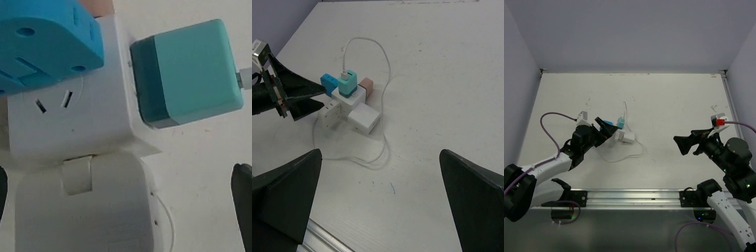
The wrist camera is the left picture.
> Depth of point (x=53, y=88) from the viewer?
The camera is 17.1 centimetres from point (x=53, y=88).
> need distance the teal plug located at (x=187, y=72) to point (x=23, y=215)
About 9.7 centimetres, straight-line.
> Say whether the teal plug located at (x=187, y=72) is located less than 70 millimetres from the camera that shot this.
no
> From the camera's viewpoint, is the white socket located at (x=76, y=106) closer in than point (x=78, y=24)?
no
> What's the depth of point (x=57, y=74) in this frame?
It's 15.9 centimetres away.
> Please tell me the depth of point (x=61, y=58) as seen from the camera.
That's 14.4 centimetres.
